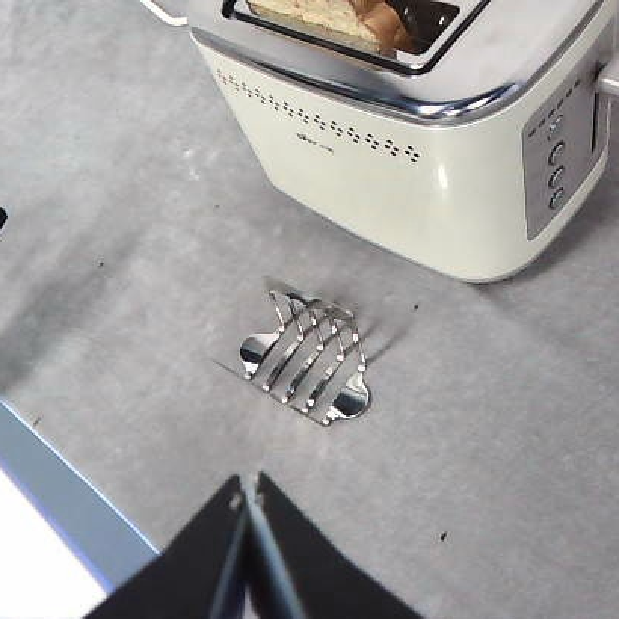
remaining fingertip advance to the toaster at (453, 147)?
about 25.8 centimetres

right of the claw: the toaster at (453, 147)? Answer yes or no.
yes

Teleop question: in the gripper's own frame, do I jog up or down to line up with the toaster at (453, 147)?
up

